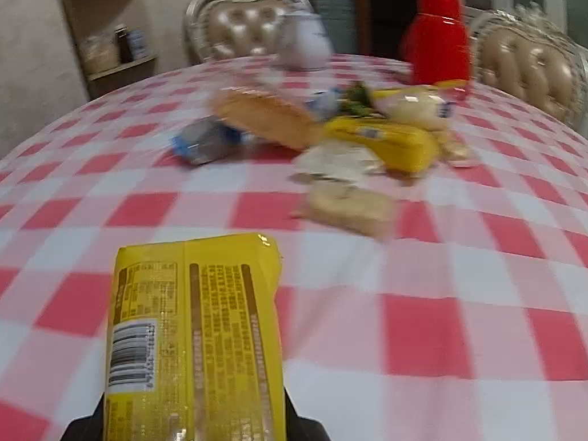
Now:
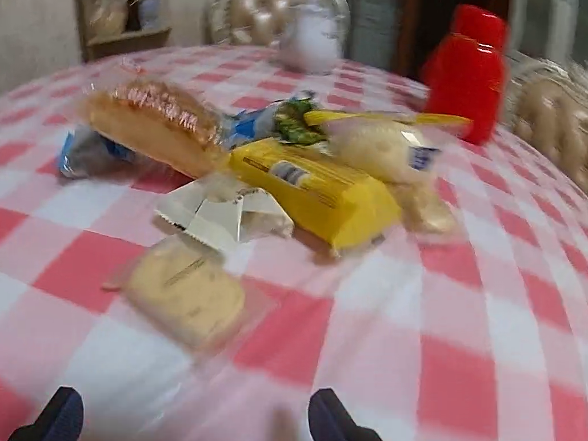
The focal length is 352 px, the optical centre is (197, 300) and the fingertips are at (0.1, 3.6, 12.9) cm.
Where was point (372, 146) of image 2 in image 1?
[412, 107]
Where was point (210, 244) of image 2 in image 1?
[347, 179]
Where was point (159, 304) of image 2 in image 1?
[339, 212]
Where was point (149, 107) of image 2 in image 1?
[270, 98]
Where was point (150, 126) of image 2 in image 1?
[270, 114]
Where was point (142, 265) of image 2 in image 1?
[312, 196]
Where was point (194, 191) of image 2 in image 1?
[319, 152]
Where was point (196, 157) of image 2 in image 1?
[302, 134]
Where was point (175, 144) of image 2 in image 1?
[287, 125]
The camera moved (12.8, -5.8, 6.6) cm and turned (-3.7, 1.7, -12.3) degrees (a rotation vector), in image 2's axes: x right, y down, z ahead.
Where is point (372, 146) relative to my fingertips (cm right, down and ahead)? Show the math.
In image 1: (412, 107)
Lens distortion: too large to triangulate
Estimated depth ≈ 16.8 cm
Right of the camera ≈ 10.0 cm
Down from the camera ≈ -8.8 cm
Offset = (right, down, depth) - fingertips = (10.0, -8.8, 16.8) - (0.1, 3.6, 12.9) = (9.9, -12.4, 3.9) cm
Would the fingertips close on that exact spot? no
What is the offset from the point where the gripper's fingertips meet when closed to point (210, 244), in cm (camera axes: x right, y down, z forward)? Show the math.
In image 1: (347, 179)
Lens distortion: too large to triangulate
Estimated depth ≈ 19.6 cm
Right of the camera = (x - centre x) * depth / focal length = (210 - 197) * 19.6 / 352 = 0.7 cm
Down from the camera = (y - centre y) * depth / focal length = (244 - 300) * 19.6 / 352 = -3.1 cm
Offset = (right, down, depth) - fingertips = (0.7, -3.1, 19.6) - (0.1, 3.6, 12.9) = (0.6, -6.7, 6.7) cm
Would the fingertips close on that exact spot? no
